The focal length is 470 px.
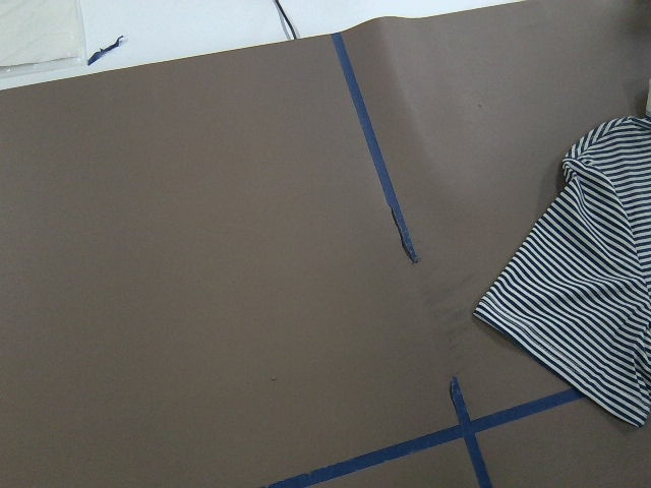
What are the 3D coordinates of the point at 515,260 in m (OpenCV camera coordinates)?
(0.173, 0.013, 0.433)

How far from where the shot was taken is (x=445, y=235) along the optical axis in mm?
436

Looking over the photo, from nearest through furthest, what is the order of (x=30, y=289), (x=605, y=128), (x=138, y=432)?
1. (x=138, y=432)
2. (x=30, y=289)
3. (x=605, y=128)

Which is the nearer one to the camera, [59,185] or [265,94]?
[59,185]

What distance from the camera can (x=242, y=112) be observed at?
17.92 inches

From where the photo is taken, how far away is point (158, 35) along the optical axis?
1.919 ft

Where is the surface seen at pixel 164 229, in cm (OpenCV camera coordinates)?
(-14.2, -1.5, 41.6)

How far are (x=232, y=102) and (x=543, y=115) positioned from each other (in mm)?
315

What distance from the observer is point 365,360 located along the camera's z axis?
39.8cm

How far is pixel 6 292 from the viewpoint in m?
0.389

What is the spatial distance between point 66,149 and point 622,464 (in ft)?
1.814

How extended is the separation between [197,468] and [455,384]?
217mm

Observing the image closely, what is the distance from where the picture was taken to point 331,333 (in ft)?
1.318

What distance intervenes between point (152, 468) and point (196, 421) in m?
0.046

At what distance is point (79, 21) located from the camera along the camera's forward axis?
580 mm

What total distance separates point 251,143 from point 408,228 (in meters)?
0.167

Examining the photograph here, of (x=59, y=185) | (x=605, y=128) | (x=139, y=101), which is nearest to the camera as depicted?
(x=59, y=185)

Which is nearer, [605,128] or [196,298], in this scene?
[196,298]

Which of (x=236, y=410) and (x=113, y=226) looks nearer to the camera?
(x=236, y=410)

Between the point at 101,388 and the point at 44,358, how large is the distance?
2.07 inches

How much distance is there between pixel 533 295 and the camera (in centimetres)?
42.4

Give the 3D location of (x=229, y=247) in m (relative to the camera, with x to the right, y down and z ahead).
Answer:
(-0.085, 0.001, 0.416)

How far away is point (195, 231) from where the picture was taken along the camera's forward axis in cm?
41.8
